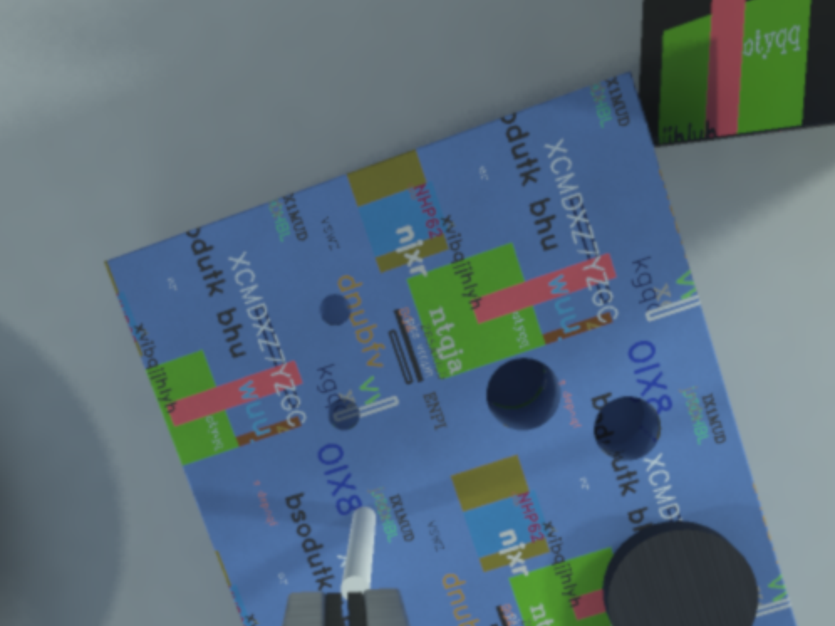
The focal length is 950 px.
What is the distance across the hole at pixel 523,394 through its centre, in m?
0.02 metres.
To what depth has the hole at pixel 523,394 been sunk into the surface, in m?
0.03 metres.
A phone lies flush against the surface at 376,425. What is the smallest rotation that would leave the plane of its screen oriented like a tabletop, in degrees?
0°.
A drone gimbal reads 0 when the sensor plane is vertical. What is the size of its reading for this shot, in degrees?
84°.
